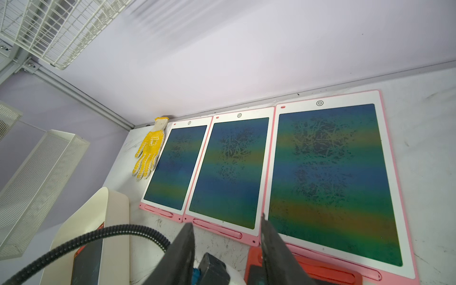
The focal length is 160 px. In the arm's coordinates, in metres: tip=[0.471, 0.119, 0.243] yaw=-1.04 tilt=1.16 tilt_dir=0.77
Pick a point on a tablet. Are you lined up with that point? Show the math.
Tablet: at (165, 196)
Spot straight below the gripper: (293, 254)
Error right in the image ≈ -0.314 m
Error up in the image ≈ 0.131 m
Image right, in the arm's axes = (cos(yaw), sin(yaw)) = (cos(-1.04), sin(-1.04)) = (0.506, -0.862)
Image up, in the arm's axes = (-sin(yaw), cos(yaw)) = (0.862, 0.506)
Move = error right × image right + error up × image up = -0.314 × (0.506, -0.862) + 0.131 × (0.862, 0.506) = (-0.046, 0.337) m
Goal = tip + move = (0.471, 0.119) + (-0.046, 0.337) = (0.425, 0.456) m
Length of the move = √((-0.046)² + 0.337²) = 0.340 m
Lined up (within 0.02 m)? 0.340 ≥ 0.02, so no
